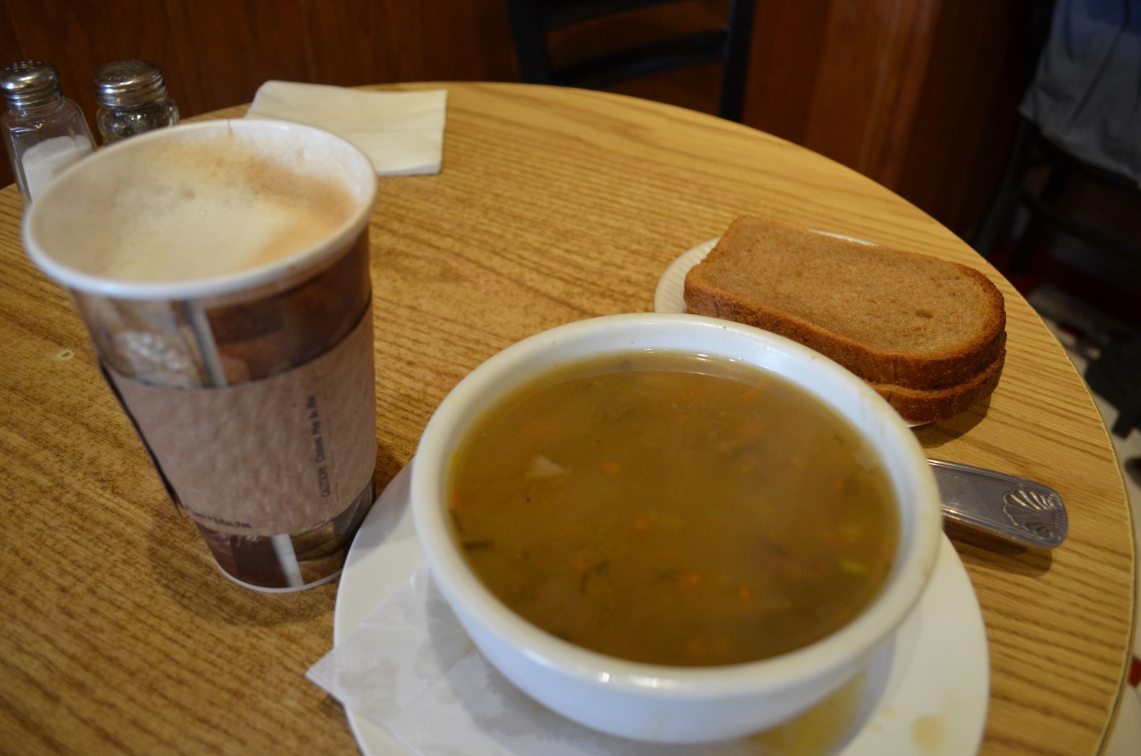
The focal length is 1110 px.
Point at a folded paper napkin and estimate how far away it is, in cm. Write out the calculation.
Pixel: (366, 120)
Endpoints: (254, 95), (441, 141)
Size in the image = sqrt((441 - 254)^2 + (141 - 95)^2) = 193 px
True size ≈ 10.8 cm
Depth = focal length * true size / size in the image = 1110 * 10.8 / 193 = 62.1 cm
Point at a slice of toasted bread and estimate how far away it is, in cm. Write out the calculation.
Pixel: (856, 304)
Endpoints: (696, 265), (1004, 345)
Size in the image = sqrt((1004 - 696)^2 + (345 - 265)^2) = 318 px
True size ≈ 13.3 cm
Depth = focal length * true size / size in the image = 1110 * 13.3 / 318 = 46.4 cm
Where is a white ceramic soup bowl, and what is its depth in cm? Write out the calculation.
Pixel: (654, 683)
Endpoints: (416, 518), (927, 573)
Size in the image = sqrt((927 - 416)^2 + (573 - 518)^2) = 514 px
True size ≈ 13.1 cm
Depth = focal length * true size / size in the image = 1110 * 13.1 / 514 = 28.3 cm
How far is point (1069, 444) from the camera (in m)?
0.407
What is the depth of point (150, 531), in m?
0.369
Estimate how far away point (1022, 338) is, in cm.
46.4
